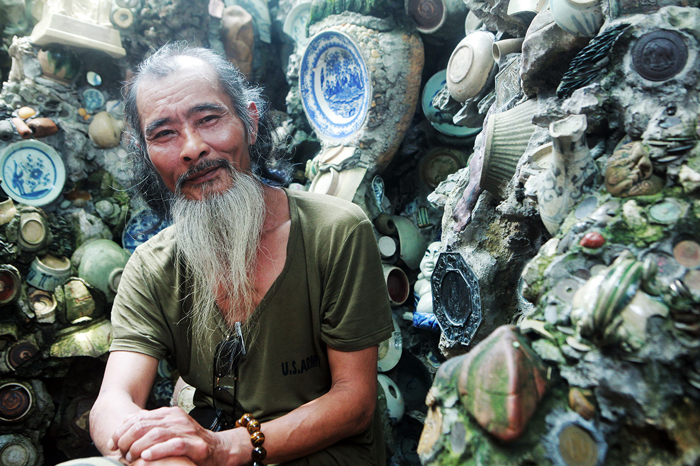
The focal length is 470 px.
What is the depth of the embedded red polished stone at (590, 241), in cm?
94.2
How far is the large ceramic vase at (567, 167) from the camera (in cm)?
105.8
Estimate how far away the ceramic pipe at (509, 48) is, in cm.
200.8
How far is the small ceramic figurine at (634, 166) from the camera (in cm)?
96.8
